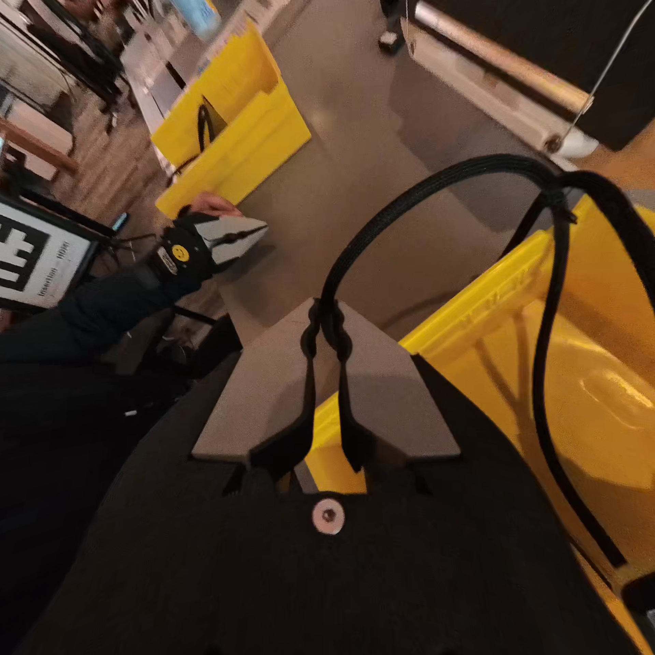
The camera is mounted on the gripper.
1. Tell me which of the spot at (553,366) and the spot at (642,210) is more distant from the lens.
spot at (553,366)
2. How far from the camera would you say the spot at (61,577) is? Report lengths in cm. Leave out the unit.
31.2
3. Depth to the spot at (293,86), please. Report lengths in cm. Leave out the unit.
52.5
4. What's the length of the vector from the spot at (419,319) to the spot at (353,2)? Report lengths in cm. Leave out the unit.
61.4
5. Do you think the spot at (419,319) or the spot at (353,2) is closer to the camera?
spot at (419,319)
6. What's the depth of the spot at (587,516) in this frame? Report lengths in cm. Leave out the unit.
19.1
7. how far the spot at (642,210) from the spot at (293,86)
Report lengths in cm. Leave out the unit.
60.1
